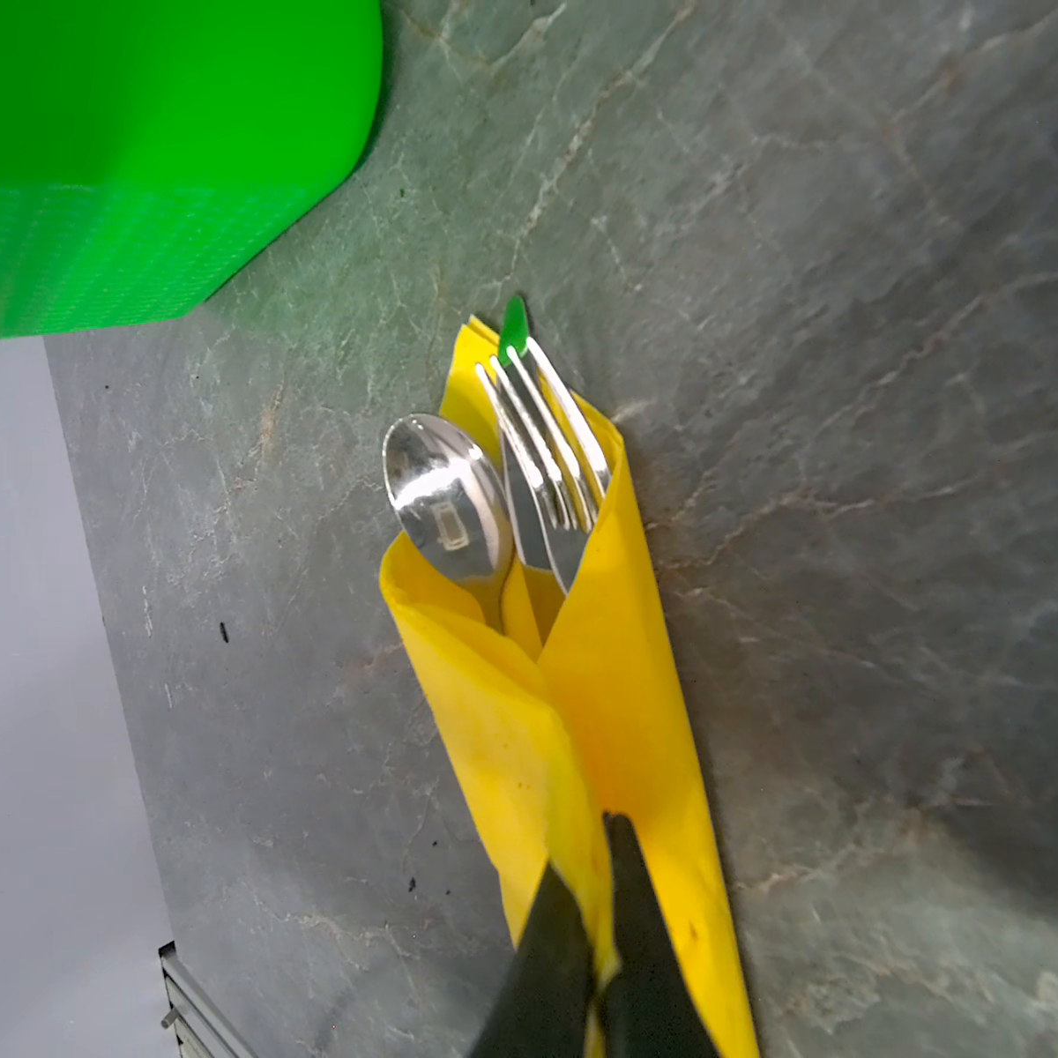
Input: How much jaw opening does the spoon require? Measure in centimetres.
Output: 2.6 cm.
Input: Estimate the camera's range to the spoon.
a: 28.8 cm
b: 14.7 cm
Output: b
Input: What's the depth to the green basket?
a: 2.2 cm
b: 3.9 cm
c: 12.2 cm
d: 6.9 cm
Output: c
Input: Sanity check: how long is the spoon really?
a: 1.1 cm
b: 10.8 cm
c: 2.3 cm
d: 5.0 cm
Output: d
